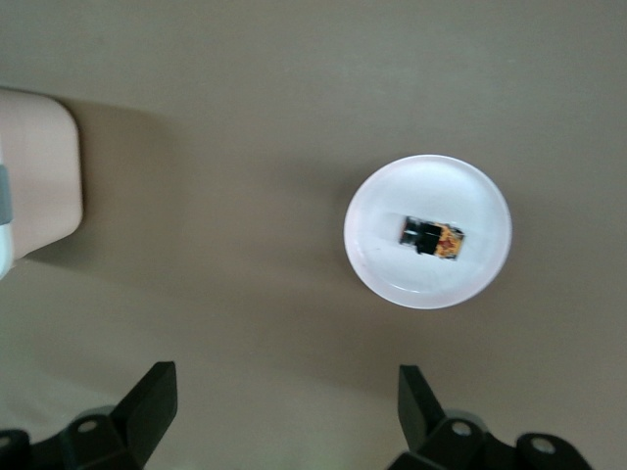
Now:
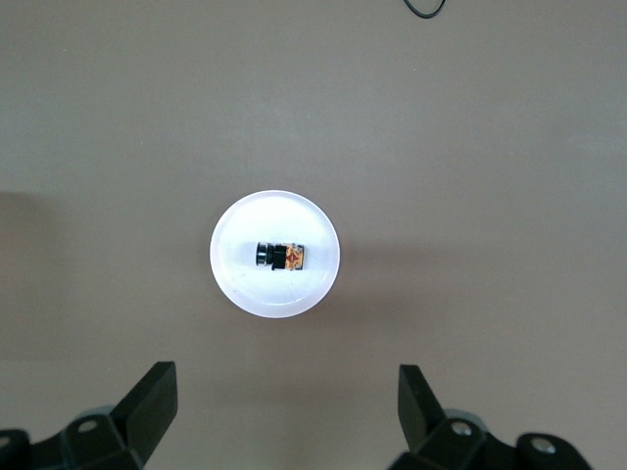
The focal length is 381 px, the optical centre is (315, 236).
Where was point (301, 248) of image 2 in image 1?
[459, 233]
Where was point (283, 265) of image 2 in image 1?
[433, 251]
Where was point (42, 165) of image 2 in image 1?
[173, 83]
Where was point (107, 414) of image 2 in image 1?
on the gripper
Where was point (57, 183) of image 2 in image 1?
[186, 106]
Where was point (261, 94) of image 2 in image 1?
[453, 22]
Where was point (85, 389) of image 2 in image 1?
[187, 328]
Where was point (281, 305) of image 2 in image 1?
[415, 293]
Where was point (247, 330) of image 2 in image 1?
[367, 310]
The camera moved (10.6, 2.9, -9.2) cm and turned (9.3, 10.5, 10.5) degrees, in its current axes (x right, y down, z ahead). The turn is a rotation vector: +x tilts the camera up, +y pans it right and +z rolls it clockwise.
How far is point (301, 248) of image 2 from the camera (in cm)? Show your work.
In image 1: (459, 233)
Lens distortion: small
With the camera's turn undone = (459, 233) rotated by (-9.3, -10.5, -10.5) degrees = (387, 275)
Disparity in x = 387 - 301 = 86 px
Pixels from centre = 387 - 315 = 72 px
Depth = (focal length * move right - pixels from centre * move ahead) / disparity = (381 * 10.6 - 72 * (-9.2)) / 86 = (4038.6 - (-662.4)) / 86 = 4701 / 86 = 54.7 cm
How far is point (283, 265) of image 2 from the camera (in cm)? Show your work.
In image 1: (433, 251)
Lens distortion: small
With the camera's turn undone = (433, 251) rotated by (-9.3, -10.5, -10.5) degrees = (368, 297)
Disparity in x = 368 - 283 = 85 px
Pixels from centre = 368 - 315 = 53 px
Depth = (focal length * move right - pixels from centre * move ahead) / disparity = (381 * 10.6 - 53 * (-9.2)) / 85 = (4038.6 - (-487.6)) / 85 = 4526.2 / 85 = 53.2 cm
